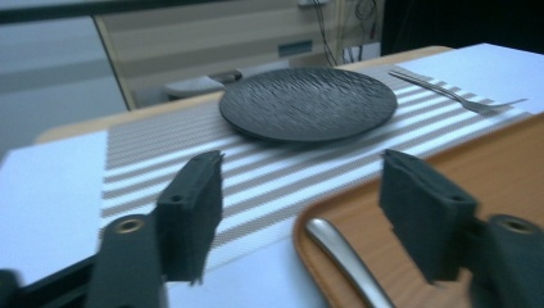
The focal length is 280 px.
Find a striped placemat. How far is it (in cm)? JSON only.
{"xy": [280, 176], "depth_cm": 24.6}
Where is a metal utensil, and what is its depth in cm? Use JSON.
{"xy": [476, 107], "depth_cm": 33.5}
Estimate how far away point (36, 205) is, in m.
0.230
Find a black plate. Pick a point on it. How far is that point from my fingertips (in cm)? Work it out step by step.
Where the fingertips would meet: pixel (298, 169), depth: about 11.2 cm
Black plate: pixel (308, 104), depth: about 34.6 cm
Ahead = object depth - fingertip depth = 34.6 - 11.2 = 23.4 cm
Right of the fingertips: about 3.5 cm
Down from the fingertips: about -6.7 cm
Distance = sqrt(ahead^2 + right^2 + down^2) = sqrt(23.4^2 + 3.5^2 + (-6.7)^2) = 24.6 cm
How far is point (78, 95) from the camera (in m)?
1.169
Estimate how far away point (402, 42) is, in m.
1.349
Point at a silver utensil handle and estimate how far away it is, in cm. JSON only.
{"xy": [327, 236], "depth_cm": 17.9}
